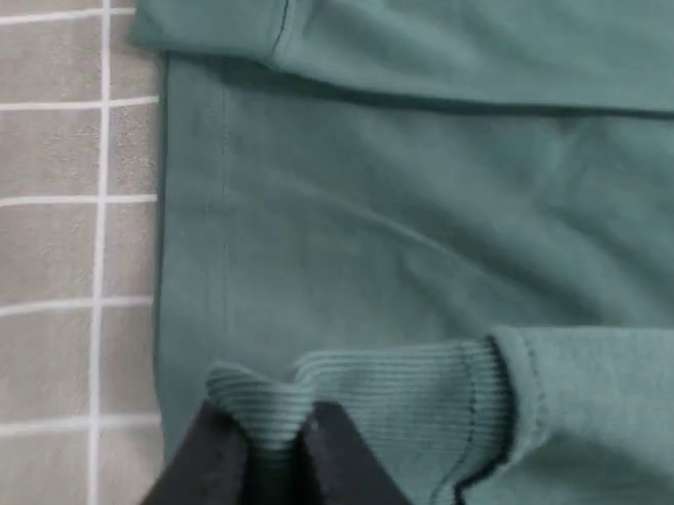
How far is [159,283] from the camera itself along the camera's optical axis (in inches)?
12.52

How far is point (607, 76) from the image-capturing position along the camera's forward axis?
349 mm

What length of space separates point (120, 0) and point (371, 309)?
6.45 inches

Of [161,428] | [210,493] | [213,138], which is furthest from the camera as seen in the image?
[213,138]

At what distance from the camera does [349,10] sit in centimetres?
36.0

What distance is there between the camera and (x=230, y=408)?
106 mm

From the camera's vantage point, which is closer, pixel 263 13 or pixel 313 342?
pixel 313 342

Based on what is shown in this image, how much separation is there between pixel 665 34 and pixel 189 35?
179 millimetres

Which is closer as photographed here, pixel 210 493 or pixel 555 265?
pixel 210 493

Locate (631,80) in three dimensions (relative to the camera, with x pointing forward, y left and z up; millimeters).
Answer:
(348, -107, 63)

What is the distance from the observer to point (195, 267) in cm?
32.0

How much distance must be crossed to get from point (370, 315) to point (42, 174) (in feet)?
0.43

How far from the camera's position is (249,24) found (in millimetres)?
358

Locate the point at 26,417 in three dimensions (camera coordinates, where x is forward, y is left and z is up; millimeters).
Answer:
(300, 103, -55)

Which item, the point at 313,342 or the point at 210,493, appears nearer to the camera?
the point at 210,493

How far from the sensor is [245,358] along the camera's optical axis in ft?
1.01

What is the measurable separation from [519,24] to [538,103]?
0.04 metres

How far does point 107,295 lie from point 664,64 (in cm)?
22.0

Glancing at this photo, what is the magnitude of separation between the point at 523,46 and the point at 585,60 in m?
0.02

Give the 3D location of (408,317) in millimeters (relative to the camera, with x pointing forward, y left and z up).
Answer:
(314, -24, -22)

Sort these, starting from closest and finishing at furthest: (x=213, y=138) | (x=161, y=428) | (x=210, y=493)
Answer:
(x=210, y=493) < (x=161, y=428) < (x=213, y=138)

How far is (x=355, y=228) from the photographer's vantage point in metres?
0.33

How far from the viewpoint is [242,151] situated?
0.34 meters
